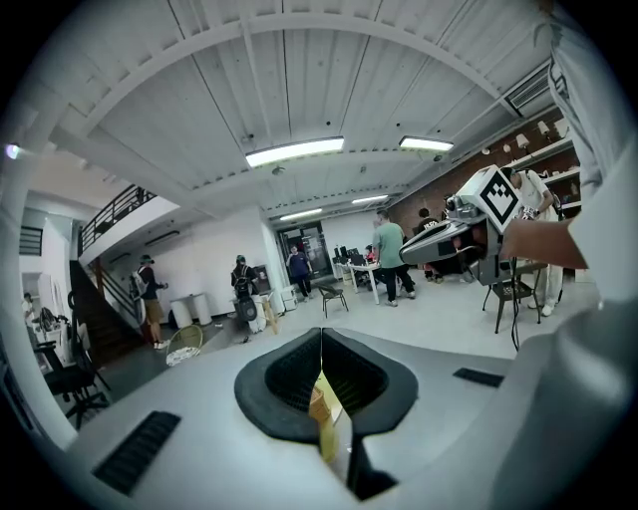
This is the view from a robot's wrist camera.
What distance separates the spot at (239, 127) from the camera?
135.6 centimetres
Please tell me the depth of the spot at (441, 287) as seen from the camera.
251.2 centimetres
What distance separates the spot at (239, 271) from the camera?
268.5 centimetres
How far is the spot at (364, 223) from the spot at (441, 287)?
336.2 centimetres
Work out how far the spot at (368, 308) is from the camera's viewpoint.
273.1 centimetres
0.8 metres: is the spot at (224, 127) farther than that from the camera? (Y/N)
Y
